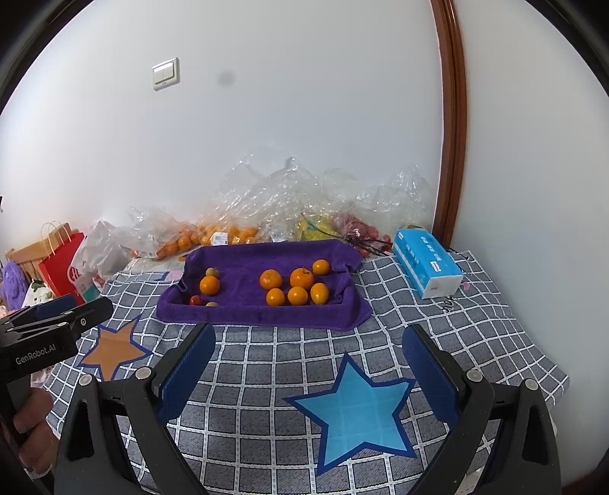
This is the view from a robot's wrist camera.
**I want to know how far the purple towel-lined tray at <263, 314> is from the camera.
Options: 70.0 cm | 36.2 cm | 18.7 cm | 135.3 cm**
36.2 cm

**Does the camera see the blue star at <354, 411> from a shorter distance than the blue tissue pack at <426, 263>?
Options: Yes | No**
Yes

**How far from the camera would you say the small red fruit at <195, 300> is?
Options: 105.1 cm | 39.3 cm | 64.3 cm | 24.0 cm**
39.3 cm

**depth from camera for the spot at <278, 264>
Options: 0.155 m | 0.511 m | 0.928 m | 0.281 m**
0.511 m

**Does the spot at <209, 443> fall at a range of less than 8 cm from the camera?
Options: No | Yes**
No

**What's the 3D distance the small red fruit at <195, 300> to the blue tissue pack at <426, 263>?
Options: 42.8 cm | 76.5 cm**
42.8 cm

